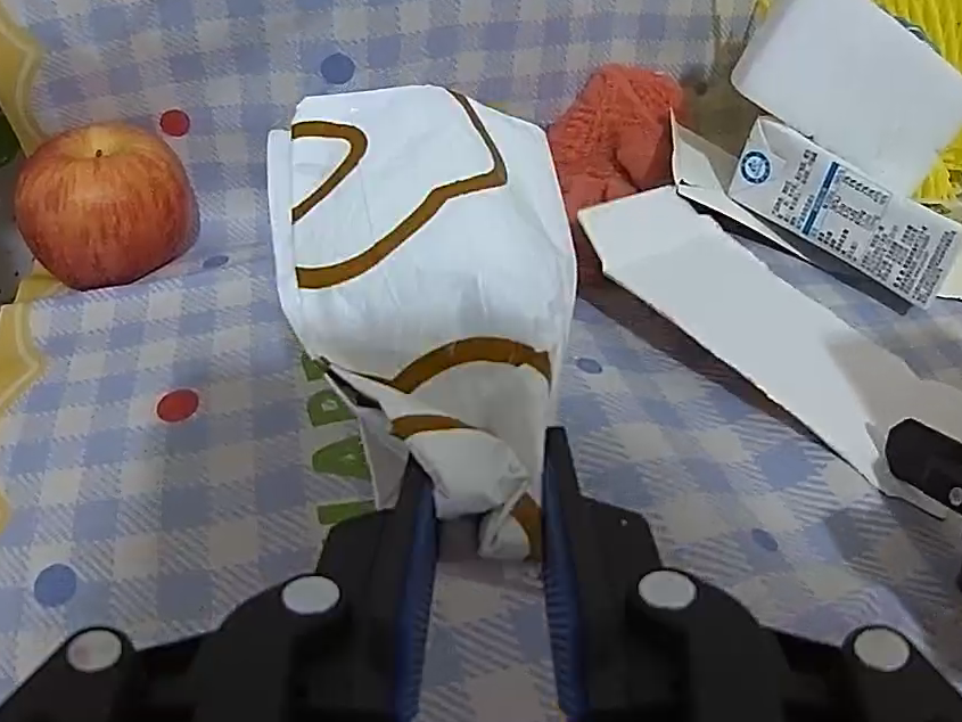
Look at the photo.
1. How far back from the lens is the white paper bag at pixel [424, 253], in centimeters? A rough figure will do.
13 cm
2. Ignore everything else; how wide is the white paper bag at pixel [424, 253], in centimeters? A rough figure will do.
5 cm
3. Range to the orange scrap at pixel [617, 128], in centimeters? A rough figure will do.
34 cm
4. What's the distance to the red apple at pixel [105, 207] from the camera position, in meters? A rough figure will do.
0.26 m
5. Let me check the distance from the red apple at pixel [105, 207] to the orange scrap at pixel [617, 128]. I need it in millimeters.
240 mm
